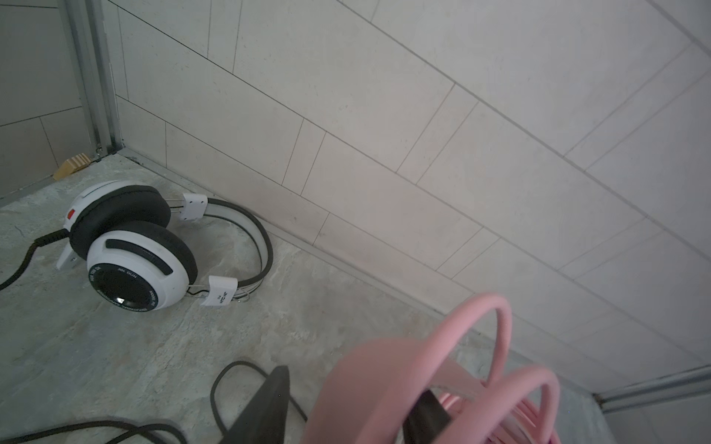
**Question:** How far from the camera would you say the spot at pixel [459, 293] is in centimeters? A rough figure will do.
**Answer:** 52 centimeters

**Question:** Tell me the distance from the viewpoint to the white-and-black headphones located at [130, 250]. Answer in centimeters. A rough figure will do.
**Answer:** 25 centimeters

**Question:** is the small wooden wedge located at [71, 167] further away than 60 centimeters from cam
**Answer:** No

**Question:** Quick one: depth of the spot at pixel [539, 160] in centimeters? A rough figure will do.
**Answer:** 34 centimeters

